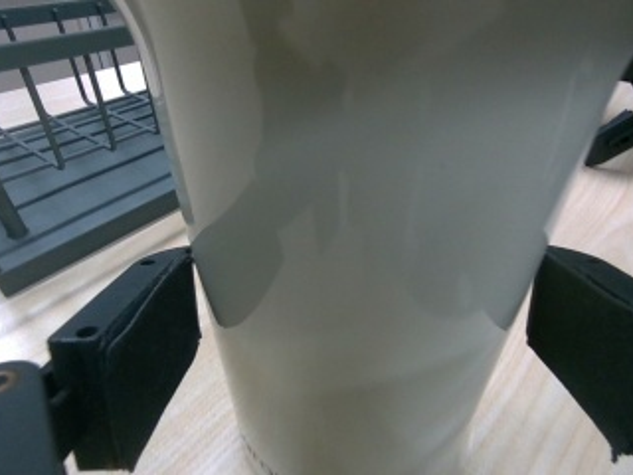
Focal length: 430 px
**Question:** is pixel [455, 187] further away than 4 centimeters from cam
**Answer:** Yep.

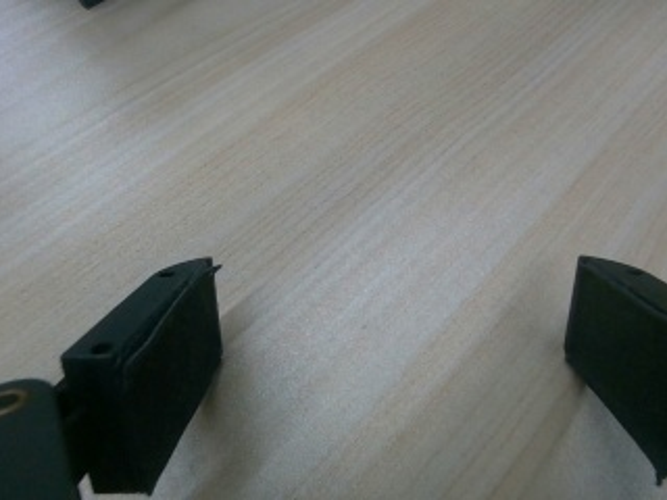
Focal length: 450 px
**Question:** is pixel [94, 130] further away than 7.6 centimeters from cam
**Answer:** Yep.

